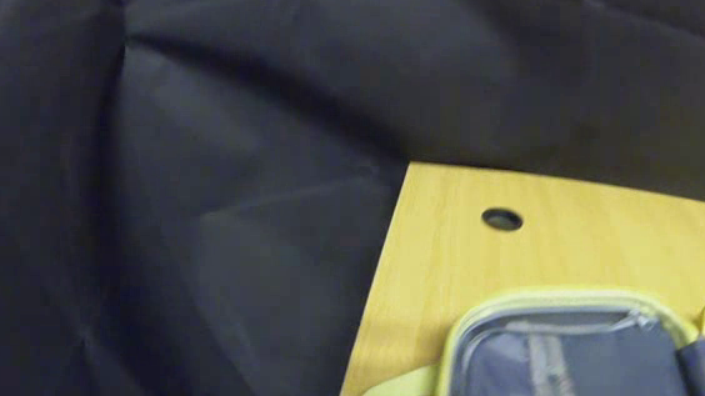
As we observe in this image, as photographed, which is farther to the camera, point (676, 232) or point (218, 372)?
point (218, 372)

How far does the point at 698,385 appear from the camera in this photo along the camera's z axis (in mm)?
204

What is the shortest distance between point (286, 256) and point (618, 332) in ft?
1.71

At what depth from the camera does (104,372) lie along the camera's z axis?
51.0 cm

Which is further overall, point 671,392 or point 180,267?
point 180,267

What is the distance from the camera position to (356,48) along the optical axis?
0.56 meters

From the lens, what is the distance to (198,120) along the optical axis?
23.99 inches

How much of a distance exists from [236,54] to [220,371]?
0.63 m

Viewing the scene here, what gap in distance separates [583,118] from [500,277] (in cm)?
31.4

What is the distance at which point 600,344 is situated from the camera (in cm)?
28.5

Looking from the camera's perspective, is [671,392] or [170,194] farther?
[170,194]

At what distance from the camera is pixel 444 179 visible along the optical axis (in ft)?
2.11

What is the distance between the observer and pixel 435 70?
55.4 centimetres

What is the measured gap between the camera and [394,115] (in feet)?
2.01

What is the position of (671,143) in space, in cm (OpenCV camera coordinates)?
(49.3, -12.7, 48.4)

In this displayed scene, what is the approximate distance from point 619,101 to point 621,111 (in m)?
0.02

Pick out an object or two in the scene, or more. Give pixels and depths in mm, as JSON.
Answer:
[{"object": "tabletop", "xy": [583, 237], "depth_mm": 476}]

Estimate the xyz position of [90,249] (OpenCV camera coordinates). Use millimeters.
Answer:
(-418, 68, 532)
